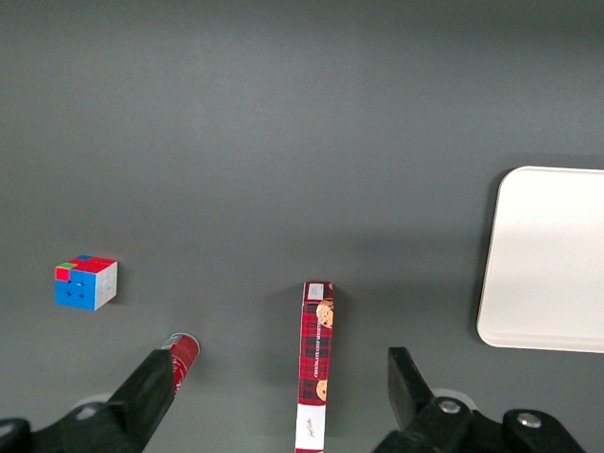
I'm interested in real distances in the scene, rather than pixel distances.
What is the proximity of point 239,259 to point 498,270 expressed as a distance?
374 mm

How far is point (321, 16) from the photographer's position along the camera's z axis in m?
0.472

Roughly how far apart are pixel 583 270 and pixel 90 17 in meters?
0.756

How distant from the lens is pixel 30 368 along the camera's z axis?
0.582m

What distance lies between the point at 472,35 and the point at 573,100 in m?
0.158

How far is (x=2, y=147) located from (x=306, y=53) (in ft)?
1.442

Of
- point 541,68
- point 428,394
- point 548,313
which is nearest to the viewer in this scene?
point 428,394

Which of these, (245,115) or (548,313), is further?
(548,313)

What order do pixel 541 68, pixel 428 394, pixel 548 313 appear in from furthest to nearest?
1. pixel 548 313
2. pixel 541 68
3. pixel 428 394

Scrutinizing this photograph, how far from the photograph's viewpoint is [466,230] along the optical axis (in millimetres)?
517

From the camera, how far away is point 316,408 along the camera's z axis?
47.7 centimetres

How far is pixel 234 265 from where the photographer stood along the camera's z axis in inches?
21.26

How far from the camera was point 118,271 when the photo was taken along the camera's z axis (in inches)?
21.56

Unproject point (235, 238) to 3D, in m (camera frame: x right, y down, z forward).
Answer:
(-0.095, 0.017, 0.532)

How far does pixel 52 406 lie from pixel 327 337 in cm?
47.8

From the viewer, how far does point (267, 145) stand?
1.656 ft

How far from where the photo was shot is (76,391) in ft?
1.927

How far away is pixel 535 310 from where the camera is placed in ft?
1.754

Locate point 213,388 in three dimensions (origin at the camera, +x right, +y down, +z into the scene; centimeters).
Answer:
(-13.9, 25.7, 57.9)

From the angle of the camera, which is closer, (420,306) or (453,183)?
(453,183)

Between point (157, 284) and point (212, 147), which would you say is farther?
point (157, 284)

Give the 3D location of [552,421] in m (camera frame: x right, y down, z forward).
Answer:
(0.064, 0.050, 0.093)

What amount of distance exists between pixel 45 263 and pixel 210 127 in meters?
0.323
